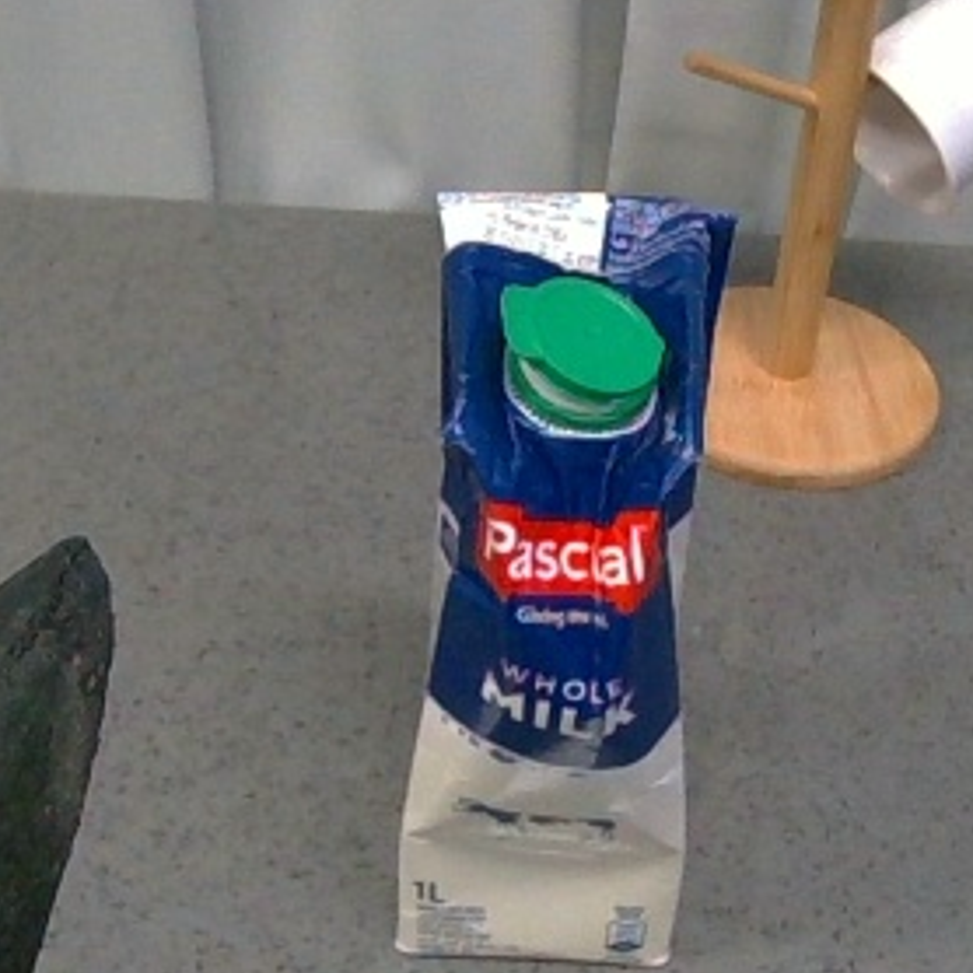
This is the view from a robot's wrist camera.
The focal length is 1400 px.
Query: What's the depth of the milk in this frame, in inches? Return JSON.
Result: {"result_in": 11.4}
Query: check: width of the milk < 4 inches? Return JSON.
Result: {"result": true}
